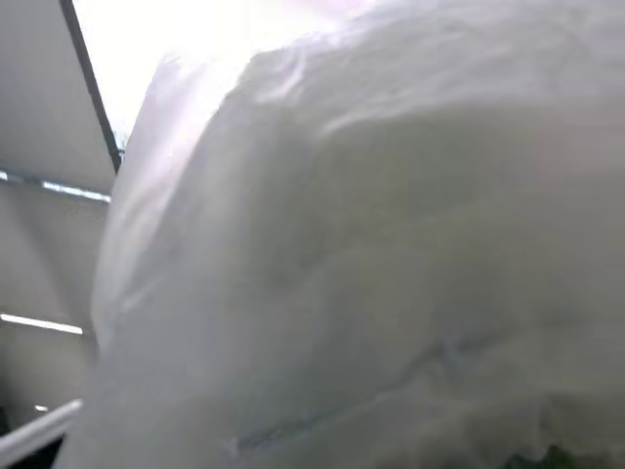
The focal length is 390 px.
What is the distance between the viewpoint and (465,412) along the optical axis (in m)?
0.090

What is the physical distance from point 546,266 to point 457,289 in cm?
2.4

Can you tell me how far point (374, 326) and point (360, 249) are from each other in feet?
0.073

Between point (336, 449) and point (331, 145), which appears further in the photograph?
point (331, 145)

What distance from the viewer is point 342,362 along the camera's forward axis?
0.324 feet

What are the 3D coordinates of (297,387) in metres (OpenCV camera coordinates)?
(-0.003, 0.039, 0.097)

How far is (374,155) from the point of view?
0.119m

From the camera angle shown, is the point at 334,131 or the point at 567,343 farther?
the point at 334,131

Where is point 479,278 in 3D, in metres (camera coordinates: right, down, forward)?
(0.047, 0.012, 0.104)

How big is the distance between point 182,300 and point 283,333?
0.035 m

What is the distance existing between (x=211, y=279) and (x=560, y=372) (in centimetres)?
9.5

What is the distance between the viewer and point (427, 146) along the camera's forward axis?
0.390 ft

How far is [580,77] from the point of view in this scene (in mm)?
133

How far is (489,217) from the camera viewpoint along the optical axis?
11.0 centimetres

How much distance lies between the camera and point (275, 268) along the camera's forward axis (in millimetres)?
116

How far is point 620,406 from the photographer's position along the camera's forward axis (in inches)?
3.24

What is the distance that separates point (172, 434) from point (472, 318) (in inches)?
3.18

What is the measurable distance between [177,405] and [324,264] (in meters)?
0.053

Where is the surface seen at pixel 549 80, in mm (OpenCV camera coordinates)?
(85, -54, 133)

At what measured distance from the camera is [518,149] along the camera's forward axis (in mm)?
117

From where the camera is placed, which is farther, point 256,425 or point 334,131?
point 334,131
